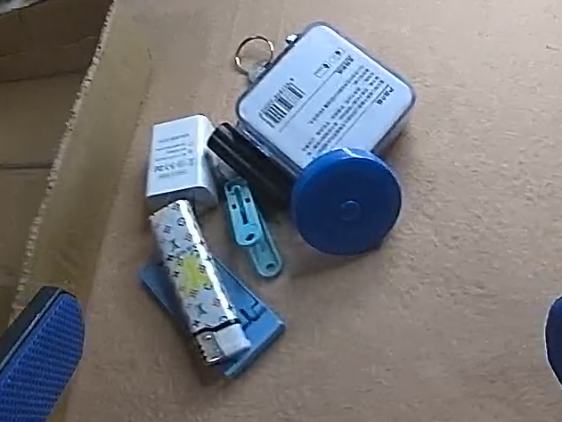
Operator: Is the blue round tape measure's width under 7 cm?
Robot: yes
